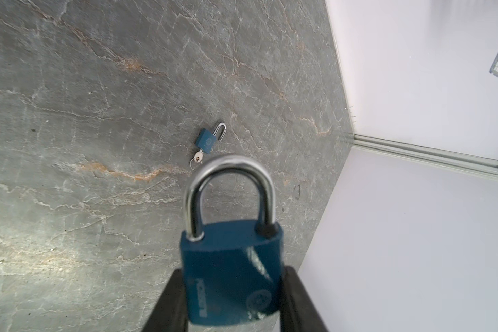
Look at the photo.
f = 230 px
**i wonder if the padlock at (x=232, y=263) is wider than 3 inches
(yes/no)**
no

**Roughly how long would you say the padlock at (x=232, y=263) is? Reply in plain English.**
It's 2.3 inches long.

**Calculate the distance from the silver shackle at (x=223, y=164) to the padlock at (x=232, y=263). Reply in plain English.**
Roughly 1.3 inches.

